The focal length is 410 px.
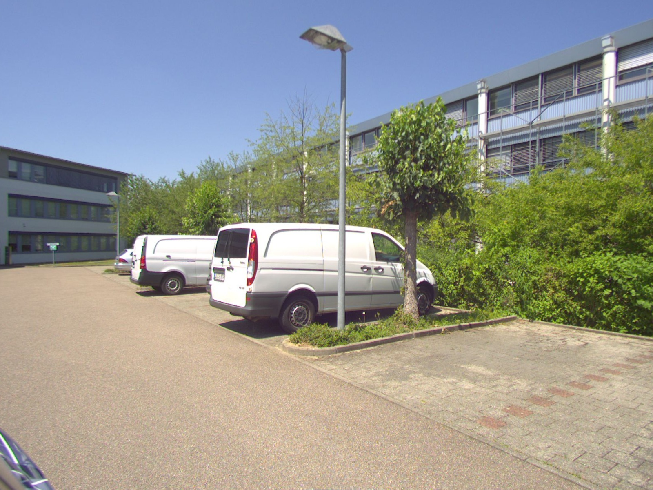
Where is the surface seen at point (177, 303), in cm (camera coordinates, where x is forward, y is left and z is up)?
(1122, 408, -155)

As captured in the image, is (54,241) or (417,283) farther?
(54,241)

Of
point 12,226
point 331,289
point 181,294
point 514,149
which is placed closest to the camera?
point 331,289

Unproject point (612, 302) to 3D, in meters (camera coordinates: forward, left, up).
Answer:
(7.06, -4.99, -0.97)

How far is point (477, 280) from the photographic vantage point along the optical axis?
912 centimetres

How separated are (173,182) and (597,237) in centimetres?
4113

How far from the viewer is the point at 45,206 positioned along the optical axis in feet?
129

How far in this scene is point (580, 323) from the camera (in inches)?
297

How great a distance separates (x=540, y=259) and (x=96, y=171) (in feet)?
156

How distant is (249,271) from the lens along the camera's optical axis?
6.54 m

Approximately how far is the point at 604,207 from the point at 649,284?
1.85 metres

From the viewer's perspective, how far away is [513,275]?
8820 mm

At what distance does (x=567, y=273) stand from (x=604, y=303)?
838 mm

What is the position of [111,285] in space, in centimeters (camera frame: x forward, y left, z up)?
(1693, 890, -163)

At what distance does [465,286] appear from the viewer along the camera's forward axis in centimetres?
959

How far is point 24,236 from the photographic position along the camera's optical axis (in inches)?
1465

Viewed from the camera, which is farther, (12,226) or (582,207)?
(12,226)

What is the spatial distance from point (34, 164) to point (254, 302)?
41.6 meters

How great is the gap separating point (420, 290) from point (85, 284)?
1609 cm

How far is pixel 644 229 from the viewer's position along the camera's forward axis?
273 inches

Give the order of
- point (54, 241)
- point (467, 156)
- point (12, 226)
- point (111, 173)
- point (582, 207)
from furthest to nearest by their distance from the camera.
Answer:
1. point (111, 173)
2. point (54, 241)
3. point (12, 226)
4. point (582, 207)
5. point (467, 156)

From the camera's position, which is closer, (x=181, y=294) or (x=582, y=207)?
(x=582, y=207)

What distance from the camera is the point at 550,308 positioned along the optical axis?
25.8ft
